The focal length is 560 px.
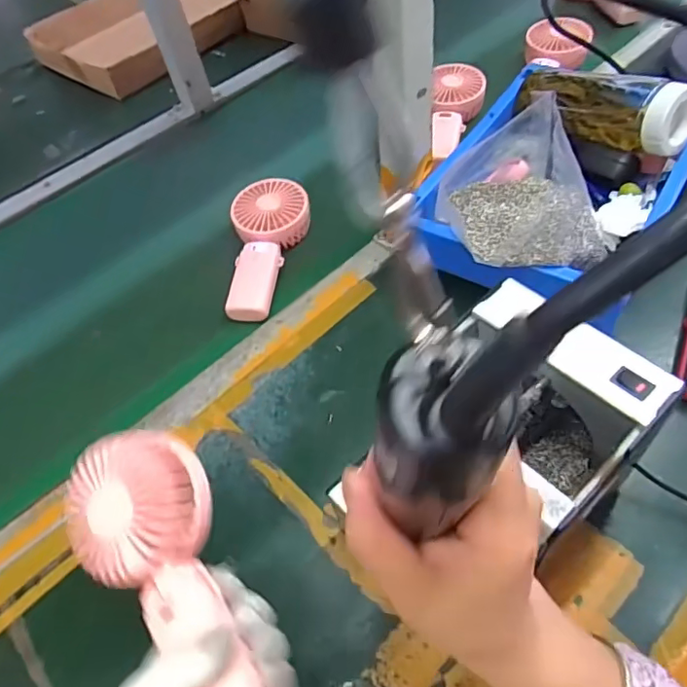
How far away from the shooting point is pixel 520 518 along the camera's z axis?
0.205 m

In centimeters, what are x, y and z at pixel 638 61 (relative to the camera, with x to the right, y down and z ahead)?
(41.6, -39.7, 78.6)

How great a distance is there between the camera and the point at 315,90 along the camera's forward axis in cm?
87.8

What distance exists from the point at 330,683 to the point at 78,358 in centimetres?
40.3

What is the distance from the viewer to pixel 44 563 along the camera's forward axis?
1.461 feet

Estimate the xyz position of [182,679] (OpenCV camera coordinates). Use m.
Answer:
(-0.085, 0.178, 0.294)

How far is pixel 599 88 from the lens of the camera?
586 millimetres

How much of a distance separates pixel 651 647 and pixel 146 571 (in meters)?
0.327

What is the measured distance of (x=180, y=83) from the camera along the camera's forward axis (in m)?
0.802

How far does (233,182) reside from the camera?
0.746 m

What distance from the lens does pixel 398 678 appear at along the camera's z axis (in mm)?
374

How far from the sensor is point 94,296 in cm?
63.8

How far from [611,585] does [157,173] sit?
0.713 meters

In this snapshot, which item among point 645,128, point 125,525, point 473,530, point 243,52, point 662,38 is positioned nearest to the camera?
point 473,530

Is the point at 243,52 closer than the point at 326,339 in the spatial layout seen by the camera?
No

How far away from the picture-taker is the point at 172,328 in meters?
0.588

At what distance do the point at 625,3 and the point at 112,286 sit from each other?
0.856m

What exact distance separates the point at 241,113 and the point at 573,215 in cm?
57.5

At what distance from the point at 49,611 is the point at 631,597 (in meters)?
0.456

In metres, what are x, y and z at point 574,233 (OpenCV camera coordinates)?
(0.188, -0.090, 0.453)

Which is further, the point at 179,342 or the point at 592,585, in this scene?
the point at 179,342

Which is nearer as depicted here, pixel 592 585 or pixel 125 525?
pixel 125 525

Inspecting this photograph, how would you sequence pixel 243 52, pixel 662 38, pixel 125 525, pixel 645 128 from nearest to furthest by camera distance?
pixel 125 525 → pixel 645 128 → pixel 662 38 → pixel 243 52
